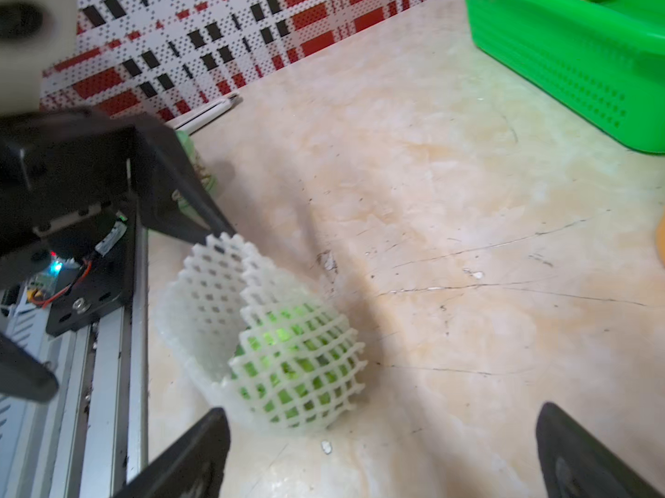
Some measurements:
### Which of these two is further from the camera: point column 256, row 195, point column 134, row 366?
Point column 256, row 195, I'd say.

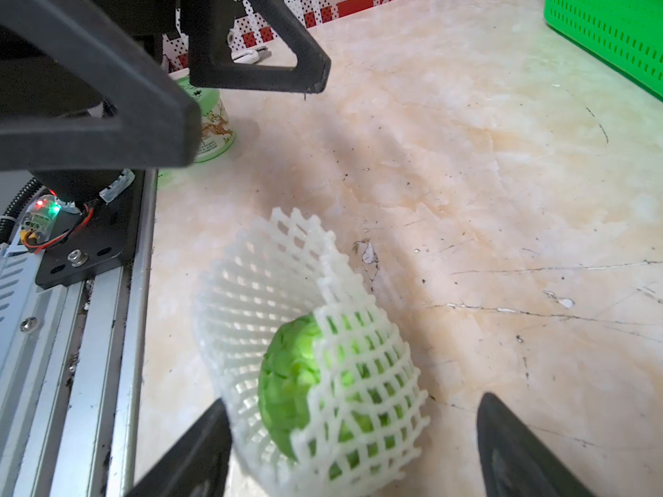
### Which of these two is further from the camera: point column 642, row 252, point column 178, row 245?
Point column 178, row 245, I'd say.

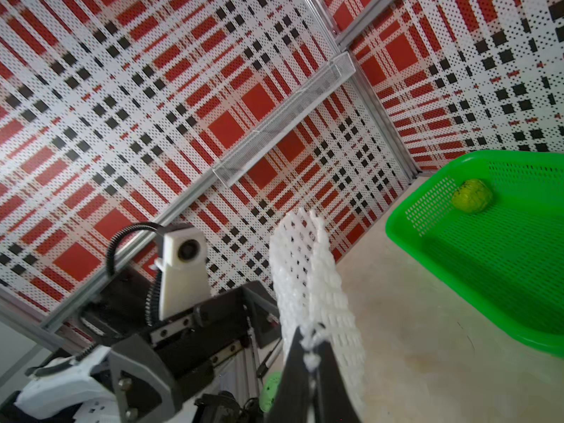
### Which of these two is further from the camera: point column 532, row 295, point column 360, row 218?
Point column 360, row 218, I'd say.

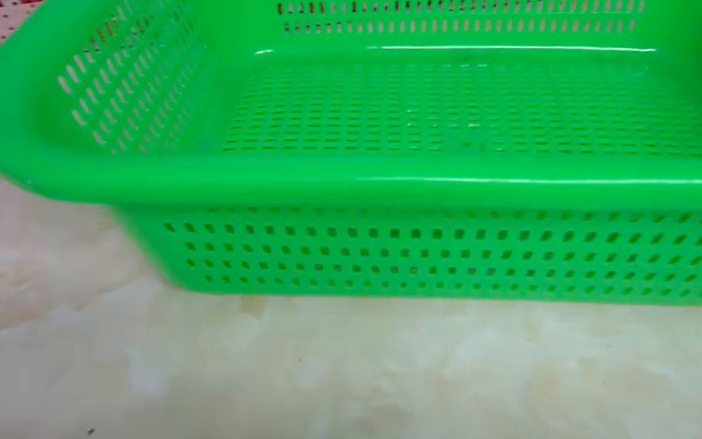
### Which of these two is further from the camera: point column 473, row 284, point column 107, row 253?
Point column 107, row 253, I'd say.

